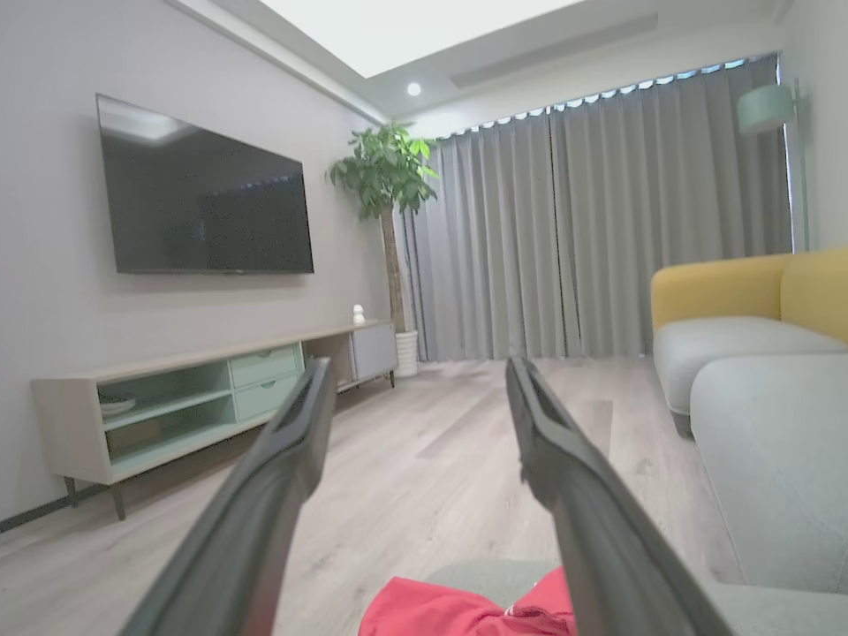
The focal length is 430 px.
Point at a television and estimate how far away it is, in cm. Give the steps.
Pixel: (206, 208)
Edges: (204, 273), (205, 129)
Size in the image = √((205 - 204)² + (273 - 129)²) = 144 px
Actual size ≈ 72.6 cm
Depth = focal length · actual size / size in the image = 430 · 72.6 / 144 = 216.8 cm
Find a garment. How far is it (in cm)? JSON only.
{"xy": [463, 611], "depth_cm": 33.5}
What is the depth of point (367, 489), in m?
1.524
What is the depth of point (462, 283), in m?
3.967
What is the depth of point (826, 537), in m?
0.495
